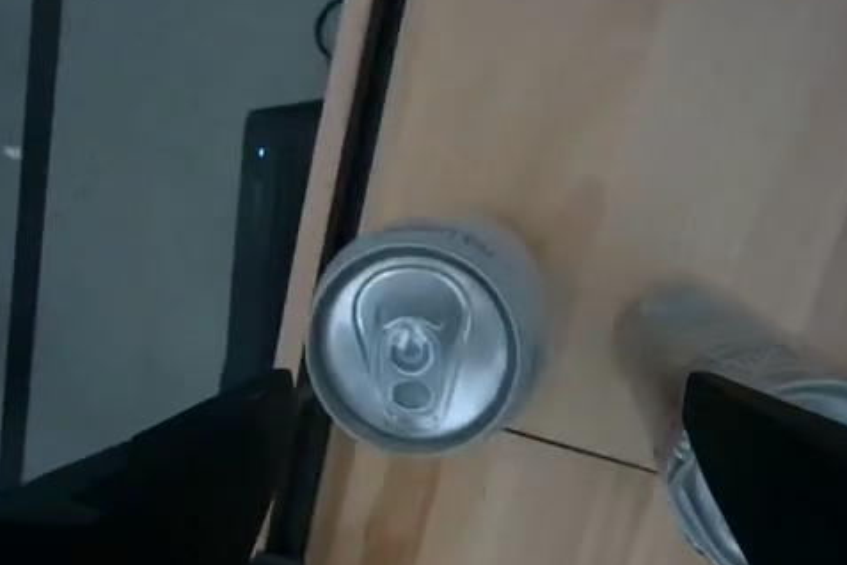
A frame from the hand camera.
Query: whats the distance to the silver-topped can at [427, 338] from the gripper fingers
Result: 0.039 m
